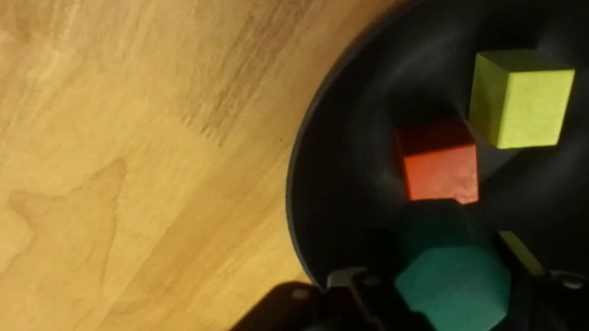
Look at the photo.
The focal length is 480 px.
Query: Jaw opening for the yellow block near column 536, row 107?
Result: Approx. 4.1 cm.
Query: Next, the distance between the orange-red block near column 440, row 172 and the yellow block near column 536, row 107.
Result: Approx. 4.8 cm.
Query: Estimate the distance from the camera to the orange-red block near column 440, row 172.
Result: Approx. 21.1 cm.
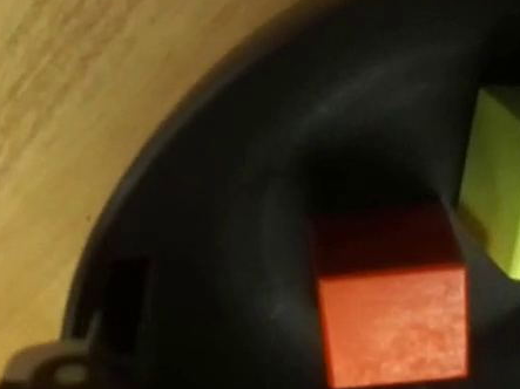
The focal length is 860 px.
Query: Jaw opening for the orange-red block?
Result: Approx. 3.2 cm.
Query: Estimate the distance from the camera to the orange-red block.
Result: Approx. 18.7 cm.
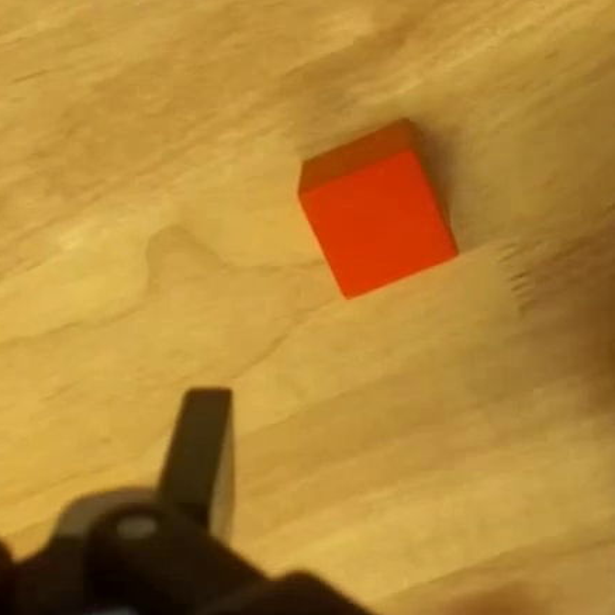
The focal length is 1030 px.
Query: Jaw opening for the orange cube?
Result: Approx. 3.3 cm.
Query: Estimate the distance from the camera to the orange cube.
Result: Approx. 26.5 cm.
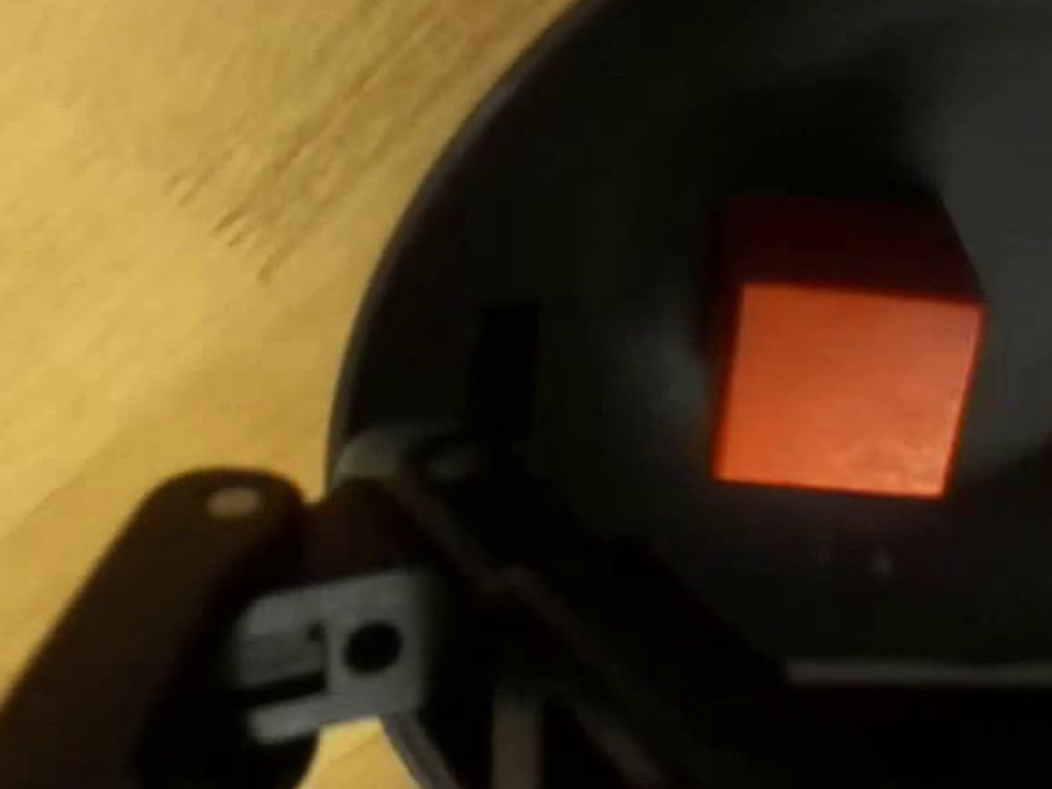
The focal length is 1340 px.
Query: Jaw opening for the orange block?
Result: Approx. 3.3 cm.
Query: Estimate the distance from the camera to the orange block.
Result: Approx. 17.3 cm.
